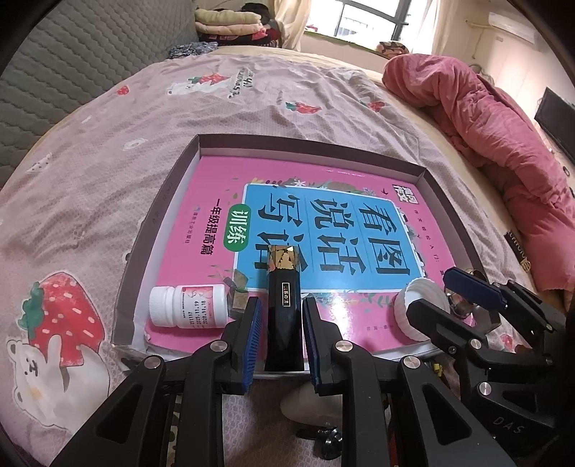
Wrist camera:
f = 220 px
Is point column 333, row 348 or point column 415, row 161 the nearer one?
It looks like point column 333, row 348 is nearer.
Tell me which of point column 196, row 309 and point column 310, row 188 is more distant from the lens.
That would be point column 310, row 188.
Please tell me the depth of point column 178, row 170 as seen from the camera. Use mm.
Point column 178, row 170 sits about 185 mm away.
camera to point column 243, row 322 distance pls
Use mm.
Roughly 96 mm from the viewpoint.
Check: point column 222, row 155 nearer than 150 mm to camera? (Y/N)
N
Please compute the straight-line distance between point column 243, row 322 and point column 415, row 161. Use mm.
Estimated: 418 mm.
